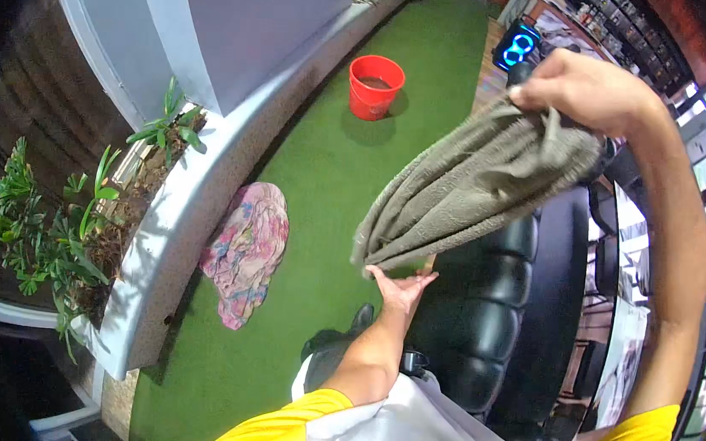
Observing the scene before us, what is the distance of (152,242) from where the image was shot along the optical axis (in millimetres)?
822

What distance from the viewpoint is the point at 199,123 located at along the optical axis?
42.79 inches

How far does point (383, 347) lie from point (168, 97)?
1125mm

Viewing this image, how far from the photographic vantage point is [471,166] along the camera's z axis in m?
0.264

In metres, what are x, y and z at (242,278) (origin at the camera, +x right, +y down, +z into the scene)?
(-0.568, 0.296, 1.234)

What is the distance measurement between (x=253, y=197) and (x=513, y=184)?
1.387m

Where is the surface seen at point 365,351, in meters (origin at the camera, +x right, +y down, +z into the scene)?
(0.017, 0.201, 0.366)

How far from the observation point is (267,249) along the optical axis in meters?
1.319

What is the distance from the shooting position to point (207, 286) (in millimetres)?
1209

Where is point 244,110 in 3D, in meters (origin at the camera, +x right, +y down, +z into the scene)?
(-0.515, -0.509, 1.073)

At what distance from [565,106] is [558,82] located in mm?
21

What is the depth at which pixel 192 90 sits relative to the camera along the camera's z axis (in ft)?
2.901

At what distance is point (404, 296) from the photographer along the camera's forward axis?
56.9 centimetres

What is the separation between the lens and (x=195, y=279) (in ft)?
4.008

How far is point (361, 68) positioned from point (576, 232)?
1636 millimetres

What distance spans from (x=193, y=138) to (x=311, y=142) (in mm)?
822

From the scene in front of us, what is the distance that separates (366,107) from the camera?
4.976ft

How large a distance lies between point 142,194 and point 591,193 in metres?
2.788
